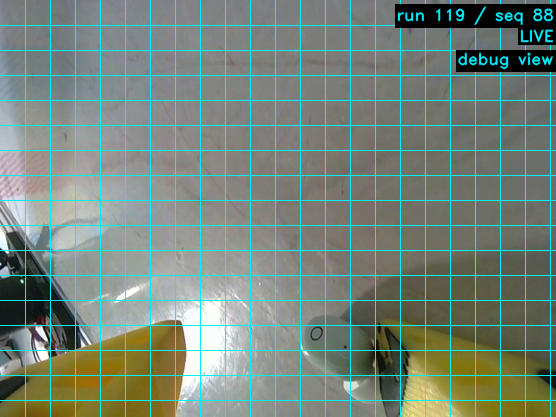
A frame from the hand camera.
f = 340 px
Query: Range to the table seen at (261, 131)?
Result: Around 107 millimetres
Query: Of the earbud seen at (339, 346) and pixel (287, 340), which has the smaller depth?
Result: The earbud seen at (339, 346)
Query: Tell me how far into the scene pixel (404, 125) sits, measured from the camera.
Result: Around 77 millimetres
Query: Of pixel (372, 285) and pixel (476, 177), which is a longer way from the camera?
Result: Pixel (372, 285)
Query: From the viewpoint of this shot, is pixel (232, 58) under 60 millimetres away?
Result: No
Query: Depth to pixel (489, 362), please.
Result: Around 67 millimetres
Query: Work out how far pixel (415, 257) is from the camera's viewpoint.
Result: Around 83 millimetres
